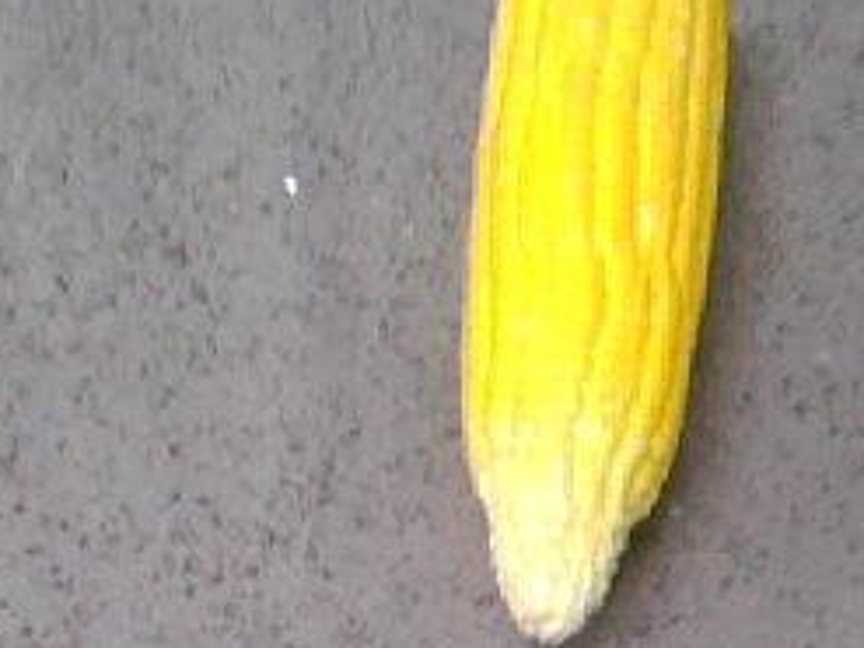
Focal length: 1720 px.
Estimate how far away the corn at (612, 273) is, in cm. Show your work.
True span: about 4.4 cm
Opposite edges: (475, 262), (705, 281)
Span in the image = sqrt((705 - 475)^2 + (281 - 262)^2) = 231 px
Distance from the camera = focal length * true span / span in the image = 1720 * 4.4 / 231 = 32.8 cm
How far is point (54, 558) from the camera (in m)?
0.333
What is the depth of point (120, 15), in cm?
42.8
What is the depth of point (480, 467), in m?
0.314
